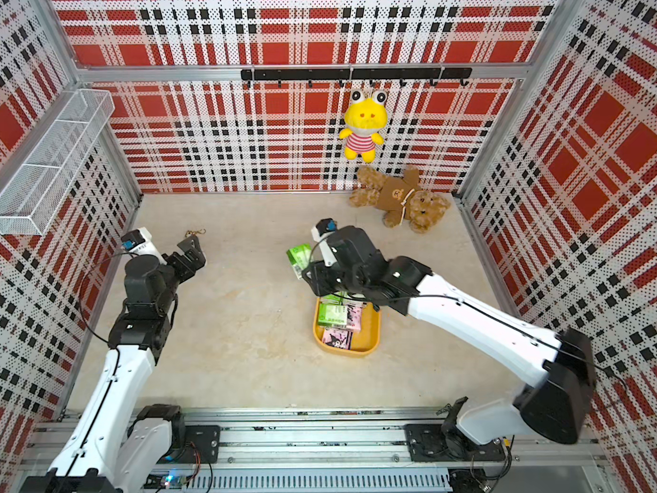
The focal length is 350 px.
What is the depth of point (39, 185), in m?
0.732
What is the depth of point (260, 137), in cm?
111.1
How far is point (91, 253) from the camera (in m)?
1.010
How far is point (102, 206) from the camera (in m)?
1.075
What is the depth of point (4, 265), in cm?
69.8
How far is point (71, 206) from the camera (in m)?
0.922
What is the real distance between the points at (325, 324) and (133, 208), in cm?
82.4
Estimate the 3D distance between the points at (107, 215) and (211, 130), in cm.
42.8
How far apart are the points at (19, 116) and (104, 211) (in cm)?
38.9
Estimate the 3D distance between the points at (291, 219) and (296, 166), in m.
0.191
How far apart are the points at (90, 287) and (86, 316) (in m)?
0.082
